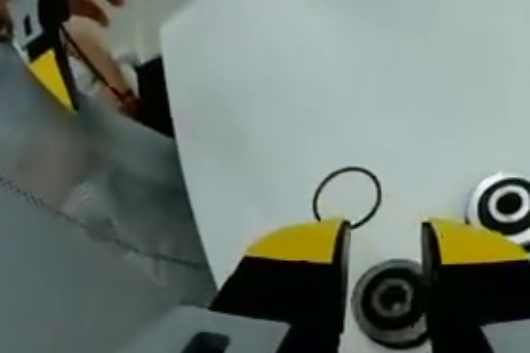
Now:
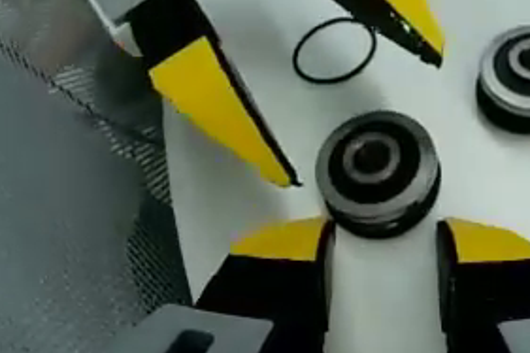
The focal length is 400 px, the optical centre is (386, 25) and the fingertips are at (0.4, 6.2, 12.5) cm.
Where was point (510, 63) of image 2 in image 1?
[490, 210]
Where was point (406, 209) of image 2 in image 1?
[421, 334]
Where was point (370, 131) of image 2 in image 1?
[389, 277]
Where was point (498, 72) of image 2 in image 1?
[481, 217]
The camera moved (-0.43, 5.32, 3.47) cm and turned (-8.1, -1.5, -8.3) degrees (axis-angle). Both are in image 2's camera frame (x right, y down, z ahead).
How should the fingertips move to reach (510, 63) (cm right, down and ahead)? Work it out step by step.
In image 1: (490, 210)
Lens distortion: too large to triangulate
Depth by eye ≈ 13.9 cm
Right of the camera = (x − centre x) × depth / focal length = (510 − 386) × 13.9 / 400 = 4.3 cm
Down from the camera = (y − centre y) × depth / focal length = (63 − 25) × 13.9 / 400 = 1.3 cm
From the fingertips = (right, down, depth) − fingertips = (4.3, 1.3, 13.9) − (0.4, 6.2, 12.5) = (3.9, -4.9, 1.4) cm
Between the fingers? no
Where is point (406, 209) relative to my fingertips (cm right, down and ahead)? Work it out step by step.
In image 1: (421, 334)
Lens distortion: too large to triangulate
Depth by eye ≈ 11.2 cm
Right of the camera ≈ 0.6 cm
Down from the camera ≈ 5.6 cm
From the fingertips = (right, down, depth) − fingertips = (0.6, 5.6, 11.2) − (0.4, 6.2, 12.5) = (0.2, -0.6, -1.3) cm
Between the fingers? yes
